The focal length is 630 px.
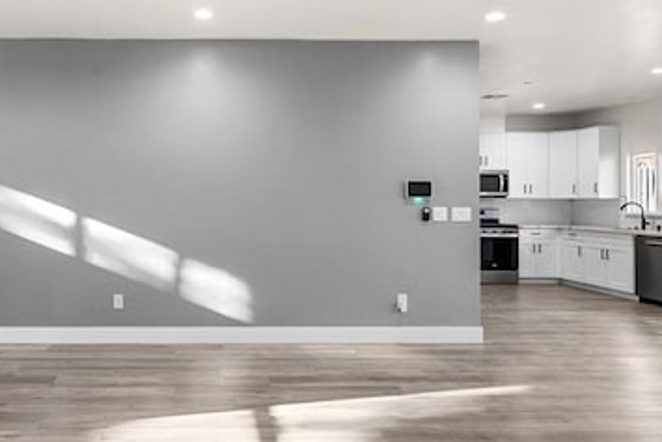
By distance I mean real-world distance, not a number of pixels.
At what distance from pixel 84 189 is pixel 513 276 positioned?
741 centimetres

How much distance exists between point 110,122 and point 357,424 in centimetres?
351

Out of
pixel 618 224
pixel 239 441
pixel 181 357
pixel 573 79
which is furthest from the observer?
pixel 618 224

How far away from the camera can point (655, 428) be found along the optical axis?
404cm

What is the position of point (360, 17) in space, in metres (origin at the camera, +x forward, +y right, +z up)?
(5.21, 0.23, 1.68)

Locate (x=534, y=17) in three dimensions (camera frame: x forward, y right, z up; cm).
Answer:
(538, 161, 166)

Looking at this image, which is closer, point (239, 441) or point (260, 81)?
point (239, 441)

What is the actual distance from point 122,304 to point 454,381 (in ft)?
9.59

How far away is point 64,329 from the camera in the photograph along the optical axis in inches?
218

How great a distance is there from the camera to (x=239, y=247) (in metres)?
5.84

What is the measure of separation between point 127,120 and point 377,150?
2371 millimetres

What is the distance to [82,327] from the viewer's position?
18.3 ft

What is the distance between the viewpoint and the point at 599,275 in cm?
987

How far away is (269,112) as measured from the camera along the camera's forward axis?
587 centimetres

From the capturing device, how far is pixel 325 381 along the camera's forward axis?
4.70m

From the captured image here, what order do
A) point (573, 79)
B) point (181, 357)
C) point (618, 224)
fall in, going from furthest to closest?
point (618, 224) > point (573, 79) > point (181, 357)

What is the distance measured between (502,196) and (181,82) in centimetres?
655

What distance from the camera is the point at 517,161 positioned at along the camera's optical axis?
35.9ft

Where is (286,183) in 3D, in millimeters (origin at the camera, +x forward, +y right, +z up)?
(5923, -440, 355)

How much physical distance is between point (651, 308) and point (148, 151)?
21.5ft

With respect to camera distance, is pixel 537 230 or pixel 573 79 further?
pixel 537 230

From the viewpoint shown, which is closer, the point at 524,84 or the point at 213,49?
the point at 213,49

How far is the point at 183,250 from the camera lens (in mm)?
5743
